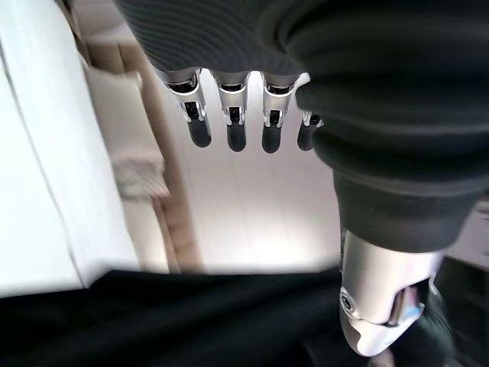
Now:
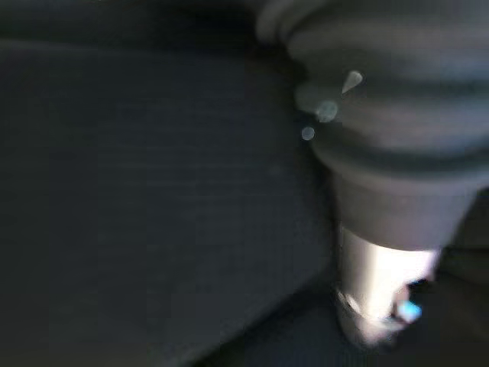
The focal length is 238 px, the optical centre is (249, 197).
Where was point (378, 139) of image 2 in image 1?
moved
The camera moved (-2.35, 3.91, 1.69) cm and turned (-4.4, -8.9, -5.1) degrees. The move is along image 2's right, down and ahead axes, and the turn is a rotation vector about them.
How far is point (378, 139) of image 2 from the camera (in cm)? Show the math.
Same point in image 1: it moved, so can't triangulate
Estimated depth ≈ 9.6 cm
